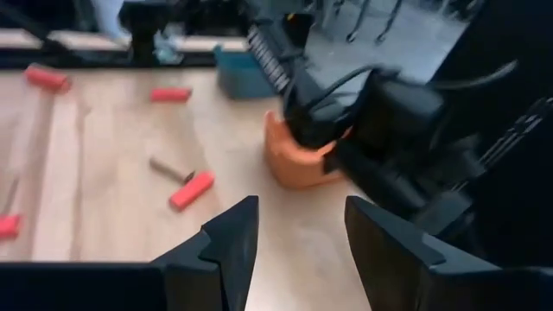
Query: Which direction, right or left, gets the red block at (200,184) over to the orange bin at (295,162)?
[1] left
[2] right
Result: [2] right
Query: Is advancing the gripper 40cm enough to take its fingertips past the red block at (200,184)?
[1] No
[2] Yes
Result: [2] Yes
